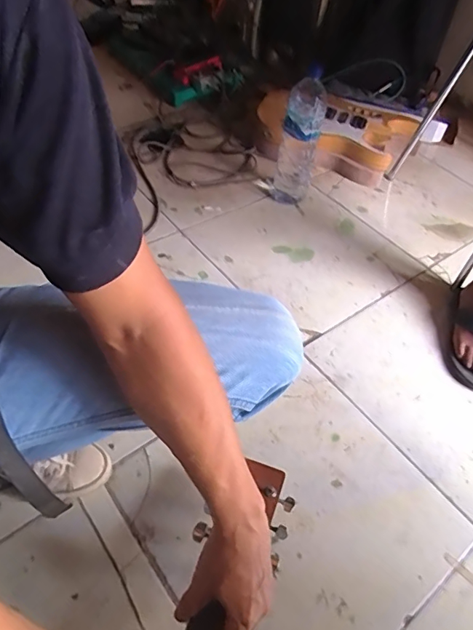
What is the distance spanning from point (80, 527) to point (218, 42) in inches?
65.20

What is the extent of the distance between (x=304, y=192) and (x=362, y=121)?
0.273 metres

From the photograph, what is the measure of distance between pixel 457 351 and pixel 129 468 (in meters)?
0.615

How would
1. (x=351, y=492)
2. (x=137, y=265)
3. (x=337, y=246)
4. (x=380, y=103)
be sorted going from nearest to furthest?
(x=137, y=265) → (x=351, y=492) → (x=337, y=246) → (x=380, y=103)

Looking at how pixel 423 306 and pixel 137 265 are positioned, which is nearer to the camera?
pixel 137 265

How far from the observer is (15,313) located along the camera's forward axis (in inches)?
18.04

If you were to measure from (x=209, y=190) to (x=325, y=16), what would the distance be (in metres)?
0.722

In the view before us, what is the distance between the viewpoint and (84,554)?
0.610 meters

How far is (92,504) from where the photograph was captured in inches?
25.72

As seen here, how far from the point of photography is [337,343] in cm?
87.7

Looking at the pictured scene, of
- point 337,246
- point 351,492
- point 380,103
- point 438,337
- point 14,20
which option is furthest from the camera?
point 380,103

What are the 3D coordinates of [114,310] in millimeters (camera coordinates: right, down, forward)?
(-89, -3, 339)

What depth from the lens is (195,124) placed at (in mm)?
1337

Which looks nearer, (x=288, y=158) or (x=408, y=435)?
(x=408, y=435)

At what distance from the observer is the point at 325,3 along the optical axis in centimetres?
138.7

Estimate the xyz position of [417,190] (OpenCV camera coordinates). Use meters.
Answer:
(0.482, -0.330, 1.237)

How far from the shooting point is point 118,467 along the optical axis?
694 millimetres

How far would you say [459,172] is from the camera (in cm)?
131.0

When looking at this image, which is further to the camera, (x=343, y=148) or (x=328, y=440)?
(x=343, y=148)

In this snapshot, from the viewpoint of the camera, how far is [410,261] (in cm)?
104.7

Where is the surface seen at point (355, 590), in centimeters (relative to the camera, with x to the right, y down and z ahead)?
(15.7, 36.3, 61.1)

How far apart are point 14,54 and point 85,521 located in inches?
23.30

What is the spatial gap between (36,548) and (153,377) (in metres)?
0.399
